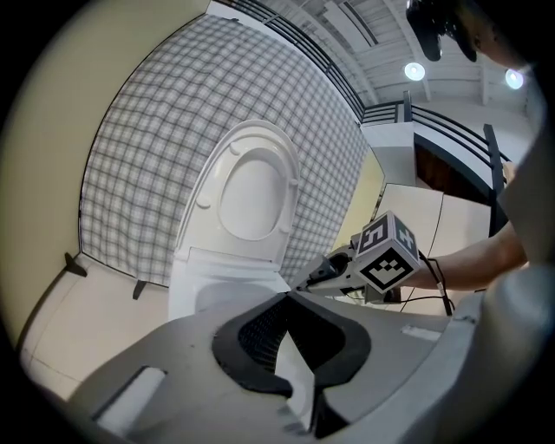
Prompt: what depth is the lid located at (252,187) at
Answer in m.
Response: about 0.464 meters

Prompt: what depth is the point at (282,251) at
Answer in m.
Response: about 0.519 meters

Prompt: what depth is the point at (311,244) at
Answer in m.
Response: about 1.070 meters

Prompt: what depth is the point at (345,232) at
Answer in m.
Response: about 1.327 meters

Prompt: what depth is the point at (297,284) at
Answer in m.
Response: about 0.246 meters

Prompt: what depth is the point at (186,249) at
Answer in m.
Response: about 0.326 meters

